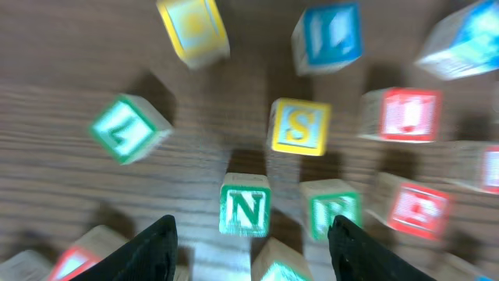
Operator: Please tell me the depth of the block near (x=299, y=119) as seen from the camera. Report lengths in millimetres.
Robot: 146 mm
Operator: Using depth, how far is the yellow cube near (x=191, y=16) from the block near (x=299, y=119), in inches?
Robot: 3.3 in
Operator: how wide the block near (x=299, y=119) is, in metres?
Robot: 0.033 m
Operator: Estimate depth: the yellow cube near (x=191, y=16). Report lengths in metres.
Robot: 0.139 m
